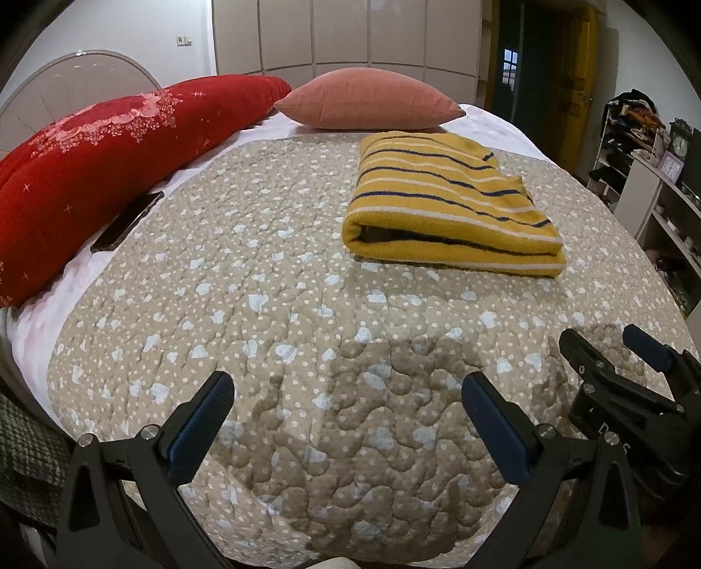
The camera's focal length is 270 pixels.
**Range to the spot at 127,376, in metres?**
It's roughly 0.140 m from the lens.

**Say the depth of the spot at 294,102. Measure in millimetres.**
Around 470 mm.

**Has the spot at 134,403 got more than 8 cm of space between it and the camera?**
Yes.

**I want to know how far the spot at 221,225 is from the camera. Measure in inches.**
11.0 in.

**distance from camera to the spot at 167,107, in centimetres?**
Around 35.1 cm.

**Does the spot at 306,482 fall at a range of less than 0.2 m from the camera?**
Yes.

